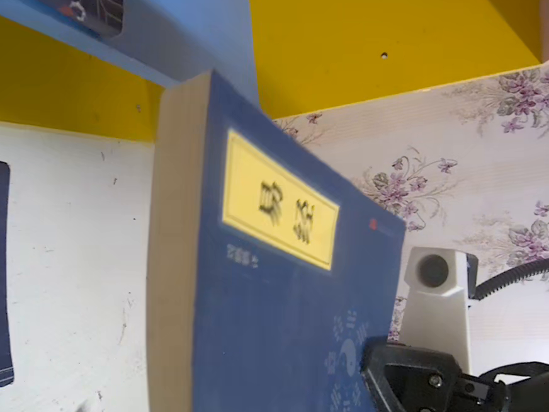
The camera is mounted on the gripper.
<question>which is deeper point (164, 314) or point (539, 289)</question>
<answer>Point (539, 289)</answer>
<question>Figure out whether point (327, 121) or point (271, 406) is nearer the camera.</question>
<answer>Point (271, 406)</answer>
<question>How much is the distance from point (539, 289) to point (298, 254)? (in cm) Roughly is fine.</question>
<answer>Approx. 66 cm</answer>
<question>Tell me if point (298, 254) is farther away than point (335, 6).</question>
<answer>No</answer>
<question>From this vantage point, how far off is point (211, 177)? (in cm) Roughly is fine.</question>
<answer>Approx. 14 cm</answer>
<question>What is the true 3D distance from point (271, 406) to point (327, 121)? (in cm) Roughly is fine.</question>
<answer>Approx. 64 cm</answer>
